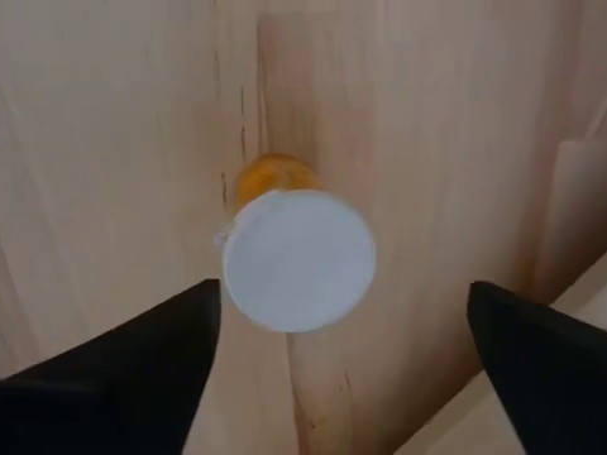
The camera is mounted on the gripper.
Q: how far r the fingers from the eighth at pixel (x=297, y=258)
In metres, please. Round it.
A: The eighth at pixel (x=297, y=258) is 0.02 m away.
